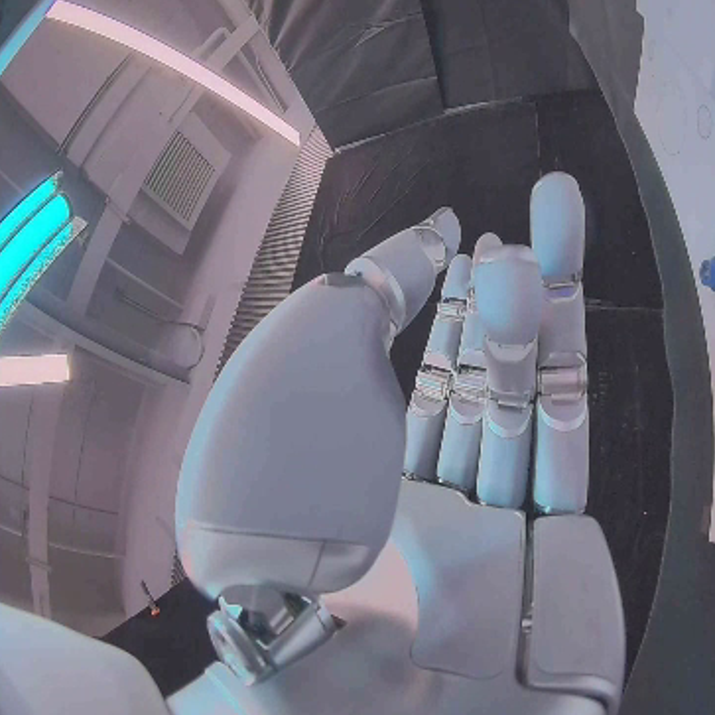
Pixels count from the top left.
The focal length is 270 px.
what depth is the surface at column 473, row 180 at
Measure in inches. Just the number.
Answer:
30.3
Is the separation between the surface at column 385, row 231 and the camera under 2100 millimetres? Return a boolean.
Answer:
true
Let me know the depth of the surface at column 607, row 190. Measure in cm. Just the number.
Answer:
51.4
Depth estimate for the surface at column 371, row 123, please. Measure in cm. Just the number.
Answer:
105.2
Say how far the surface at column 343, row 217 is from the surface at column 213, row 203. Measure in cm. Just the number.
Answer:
109.9
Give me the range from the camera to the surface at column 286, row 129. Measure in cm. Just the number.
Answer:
146.6
